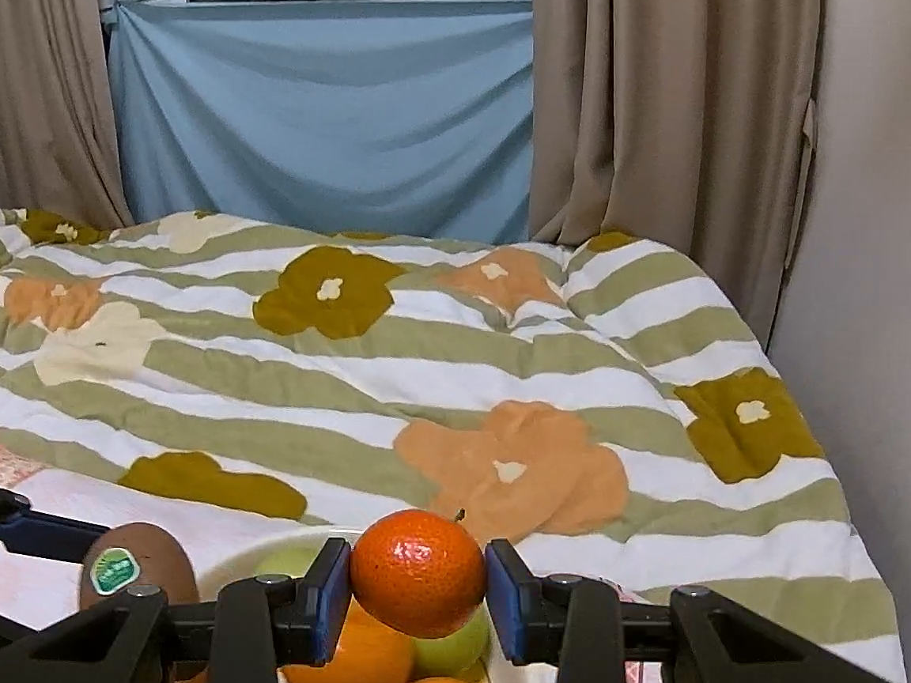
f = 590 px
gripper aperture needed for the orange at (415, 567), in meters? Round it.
Measured across, the orange at (415, 567) comes to 0.03 m.
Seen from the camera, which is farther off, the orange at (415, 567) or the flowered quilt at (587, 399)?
Measured from the camera, the farther of the orange at (415, 567) and the flowered quilt at (587, 399) is the flowered quilt.
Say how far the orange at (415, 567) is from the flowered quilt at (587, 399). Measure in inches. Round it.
As the crow flies, the orange at (415, 567) to the flowered quilt at (587, 399) is 27 in.
